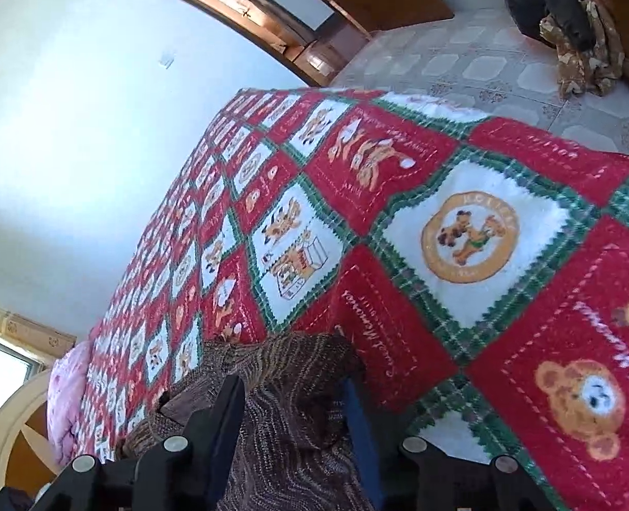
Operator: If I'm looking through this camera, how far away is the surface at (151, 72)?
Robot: 1647 millimeters
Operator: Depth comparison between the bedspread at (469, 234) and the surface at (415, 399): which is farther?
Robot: the bedspread at (469, 234)
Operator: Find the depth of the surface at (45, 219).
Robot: 1703 millimeters
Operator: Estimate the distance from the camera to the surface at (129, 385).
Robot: 454 millimeters
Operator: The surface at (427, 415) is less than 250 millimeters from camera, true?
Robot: yes
